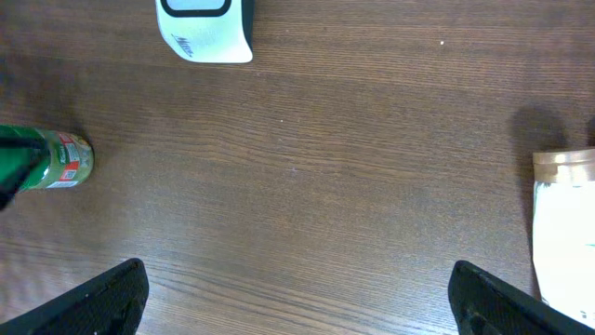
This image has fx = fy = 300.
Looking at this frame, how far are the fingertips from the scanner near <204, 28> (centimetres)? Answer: 28.0
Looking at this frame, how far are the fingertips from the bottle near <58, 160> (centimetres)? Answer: 35.3
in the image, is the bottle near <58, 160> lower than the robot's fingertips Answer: no
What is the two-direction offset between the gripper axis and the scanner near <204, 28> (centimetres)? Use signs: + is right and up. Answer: -9.1, 7.2
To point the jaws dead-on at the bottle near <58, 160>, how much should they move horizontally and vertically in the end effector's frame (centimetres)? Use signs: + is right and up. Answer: -26.2, -5.9
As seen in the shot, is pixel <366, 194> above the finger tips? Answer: yes
